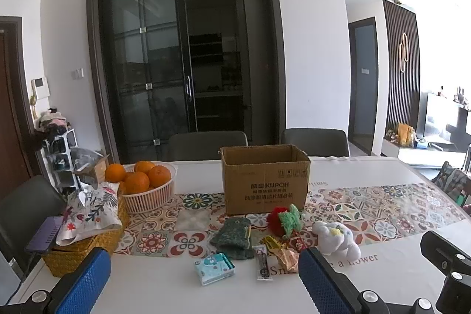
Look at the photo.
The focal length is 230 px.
- Could a parallel gripper set to 0.05 m close around the blue cartoon tissue pack at (x=211, y=269)? Format: JSON
- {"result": false}
- Which is further off, the box at (x=267, y=177) or the blue cartoon tissue pack at (x=211, y=269)? Format: JSON
- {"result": "box"}
- What's the camera depth reading for the white plush at (x=335, y=237)? [metres] Format: JSON
- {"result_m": 0.416}
